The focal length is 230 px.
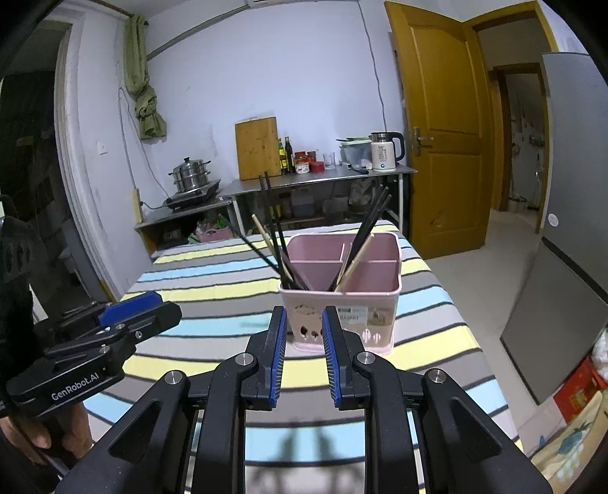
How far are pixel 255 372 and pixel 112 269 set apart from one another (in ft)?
5.076

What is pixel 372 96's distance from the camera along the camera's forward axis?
1397 mm

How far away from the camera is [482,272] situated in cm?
138.5

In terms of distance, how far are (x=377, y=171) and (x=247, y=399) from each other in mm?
1382

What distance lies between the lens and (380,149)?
1.188 meters

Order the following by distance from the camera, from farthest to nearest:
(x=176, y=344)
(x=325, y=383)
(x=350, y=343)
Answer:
(x=176, y=344)
(x=325, y=383)
(x=350, y=343)

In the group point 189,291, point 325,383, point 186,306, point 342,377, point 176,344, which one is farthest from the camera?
point 189,291

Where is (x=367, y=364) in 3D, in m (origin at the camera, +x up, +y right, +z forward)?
(-0.041, 0.024, 0.079)

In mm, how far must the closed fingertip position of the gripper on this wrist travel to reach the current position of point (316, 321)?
171

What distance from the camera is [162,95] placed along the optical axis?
127.8 cm

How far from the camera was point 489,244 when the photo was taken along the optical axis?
1.682m

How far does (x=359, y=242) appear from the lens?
0.258m

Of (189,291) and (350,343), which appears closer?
(350,343)

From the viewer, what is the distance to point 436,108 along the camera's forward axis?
3.668 feet

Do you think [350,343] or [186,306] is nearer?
[350,343]

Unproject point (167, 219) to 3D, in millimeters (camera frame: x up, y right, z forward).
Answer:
(221, -846, 1286)

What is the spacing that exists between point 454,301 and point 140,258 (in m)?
2.094

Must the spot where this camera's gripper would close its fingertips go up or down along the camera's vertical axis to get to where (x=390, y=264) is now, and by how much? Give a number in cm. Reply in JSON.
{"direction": "up", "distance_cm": 2.5}

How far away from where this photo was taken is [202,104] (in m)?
1.377

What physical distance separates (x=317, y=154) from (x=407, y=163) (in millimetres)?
651

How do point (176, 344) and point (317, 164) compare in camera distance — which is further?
point (317, 164)

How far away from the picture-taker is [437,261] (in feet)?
5.306

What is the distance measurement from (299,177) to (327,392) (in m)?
1.327

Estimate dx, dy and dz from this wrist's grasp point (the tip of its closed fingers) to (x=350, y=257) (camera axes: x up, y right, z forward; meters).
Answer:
(0.033, 0.054, 0.133)

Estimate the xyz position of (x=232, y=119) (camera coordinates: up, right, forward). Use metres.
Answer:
(0.989, -0.510, 1.461)

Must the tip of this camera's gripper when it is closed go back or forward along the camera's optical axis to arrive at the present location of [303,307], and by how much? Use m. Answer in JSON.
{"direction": "forward", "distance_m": 0.154}

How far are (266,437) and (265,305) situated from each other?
0.246 meters
